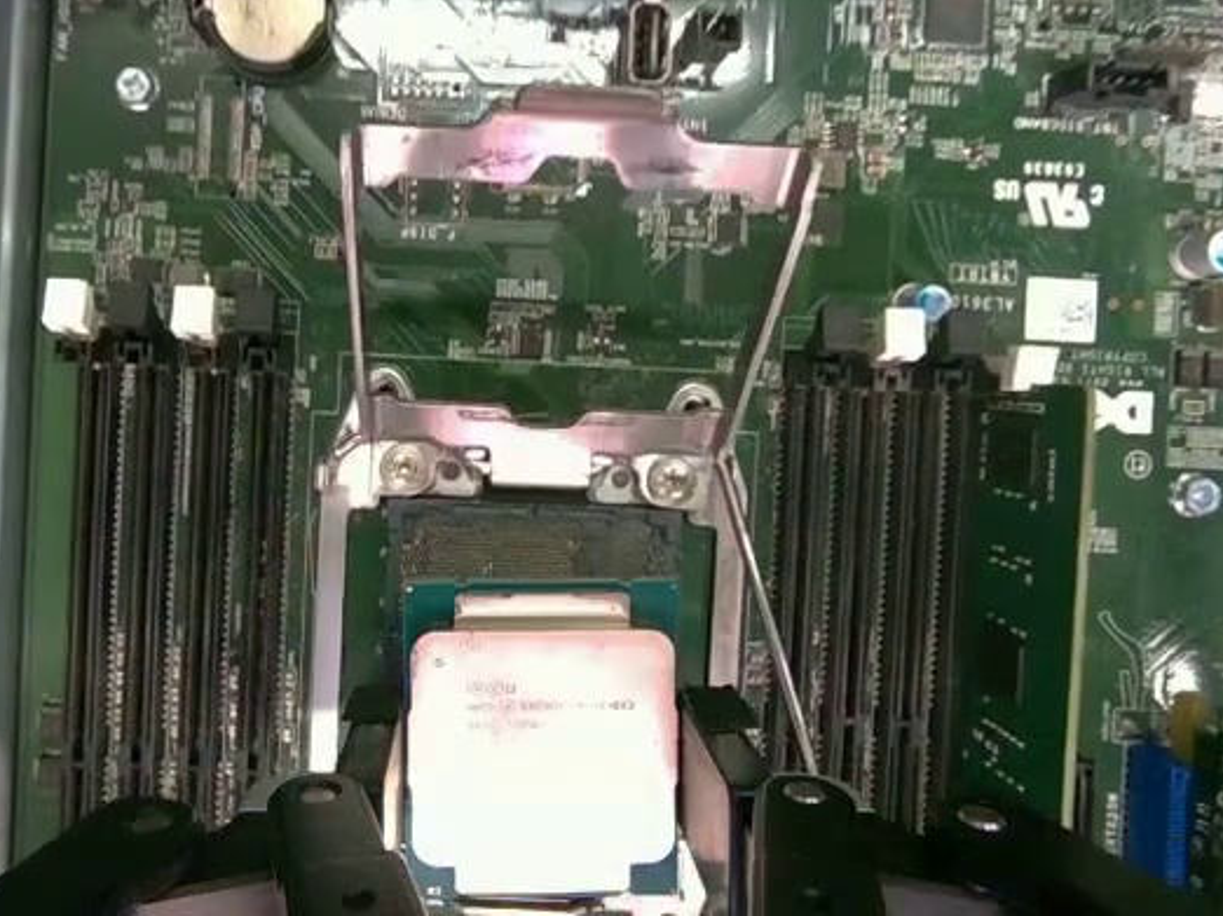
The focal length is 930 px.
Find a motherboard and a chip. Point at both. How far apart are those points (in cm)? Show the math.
Motherboard: at (568, 176), depth ≈ 16.7 cm
Chip: at (952, 1), depth ≈ 16.8 cm
Offset in the image plane ≈ 7.8 cm
Depth offset = 16.8 − 16.7 = 0.1 cm
Total distance = √(offset in the image plane² + depth offset²) = √(7.8² + 0.1²) = 7.8 cm
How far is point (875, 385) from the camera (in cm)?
16.0
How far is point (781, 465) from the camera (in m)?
0.167
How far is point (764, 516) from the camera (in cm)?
16.7
